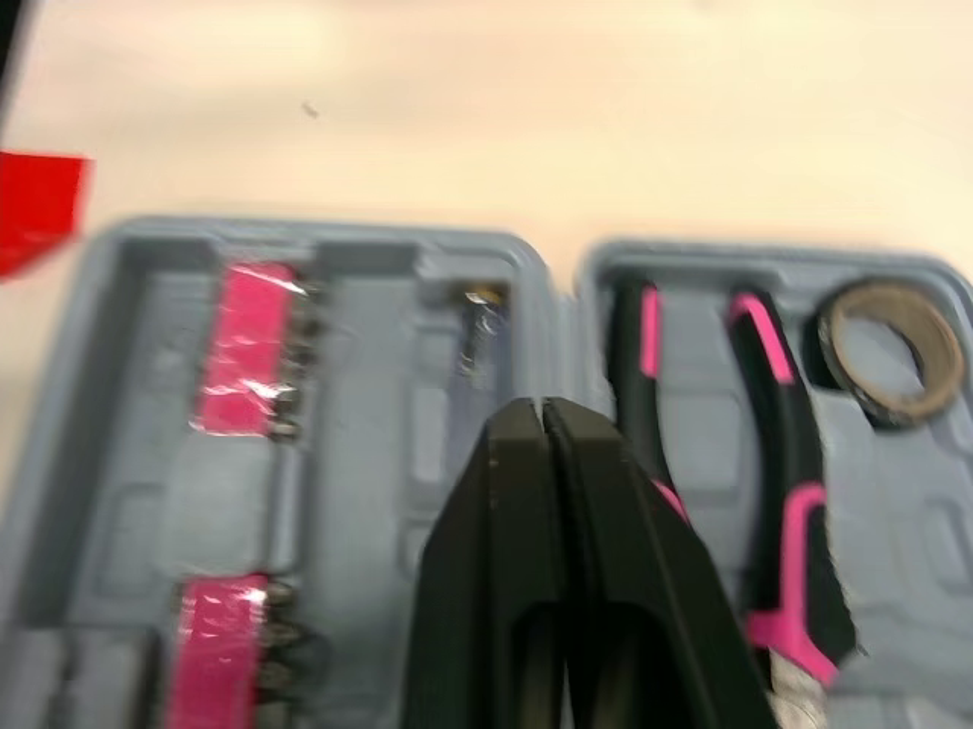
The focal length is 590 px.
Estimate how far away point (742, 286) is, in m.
0.167
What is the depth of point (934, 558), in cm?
14.4
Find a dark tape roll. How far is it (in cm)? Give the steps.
Position in the image: (897, 304)
Edges: (849, 286), (932, 415)
Span in the image = √((932 − 849)² + (415 − 286)²) = 153 px
Real span ≈ 4.1 cm
Depth = focal length × real span ÷ span in the image = 590 × 4.1 ÷ 153 = 15.8 cm
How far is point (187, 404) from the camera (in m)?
0.146
